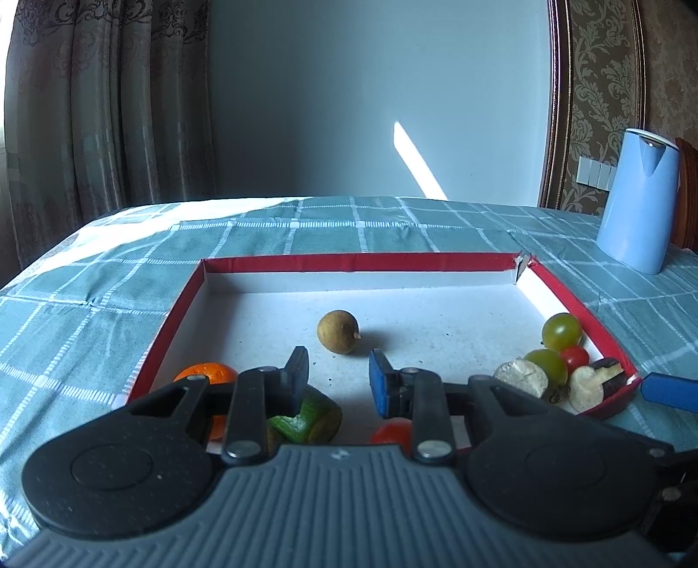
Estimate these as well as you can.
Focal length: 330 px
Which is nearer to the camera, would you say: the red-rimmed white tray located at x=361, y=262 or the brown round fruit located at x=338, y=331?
brown round fruit

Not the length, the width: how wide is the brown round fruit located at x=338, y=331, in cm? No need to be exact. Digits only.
3

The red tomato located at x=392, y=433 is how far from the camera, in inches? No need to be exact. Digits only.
5

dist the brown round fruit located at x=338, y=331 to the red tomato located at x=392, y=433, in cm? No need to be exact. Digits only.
8

